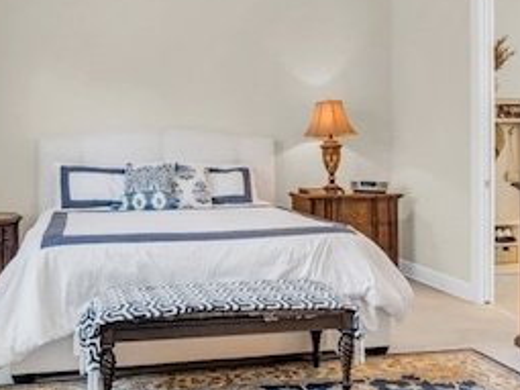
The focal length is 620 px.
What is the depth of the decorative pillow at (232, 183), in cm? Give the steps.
Edges: (208, 185), (252, 185)
Real span ≈ 33.6 cm
Span in pixels = 252 - 208 = 44 px
Distance from the camera = focal length · real span / span in pixels = 620 · 33.6 / 44 = 473.5 cm
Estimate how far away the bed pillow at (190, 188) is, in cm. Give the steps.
Edges: (191, 164), (191, 208)
Real span ≈ 31.2 cm
Span in pixels = 208 - 164 = 44 px
Distance from the camera = focal length · real span / span in pixels = 620 · 31.2 / 44 = 439.6 cm
